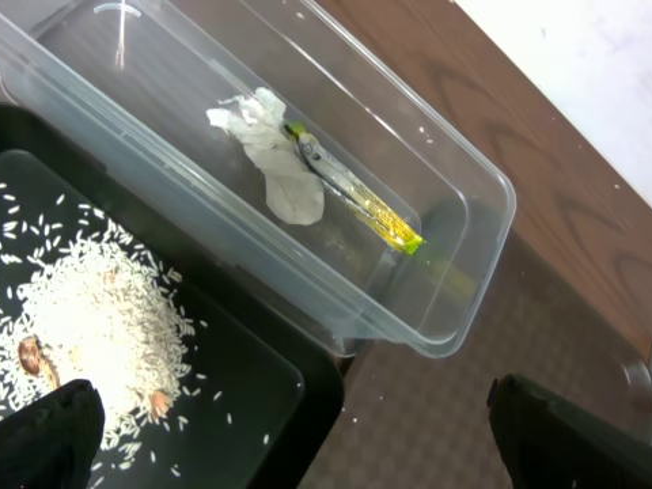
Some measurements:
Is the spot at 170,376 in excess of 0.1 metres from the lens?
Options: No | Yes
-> Yes
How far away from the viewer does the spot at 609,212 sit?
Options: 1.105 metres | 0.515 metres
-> 0.515 metres
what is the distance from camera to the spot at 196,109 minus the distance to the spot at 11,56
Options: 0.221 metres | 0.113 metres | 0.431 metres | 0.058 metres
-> 0.113 metres
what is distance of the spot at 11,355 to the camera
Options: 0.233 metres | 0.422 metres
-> 0.233 metres
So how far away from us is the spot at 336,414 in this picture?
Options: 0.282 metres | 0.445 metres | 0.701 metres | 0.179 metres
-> 0.282 metres
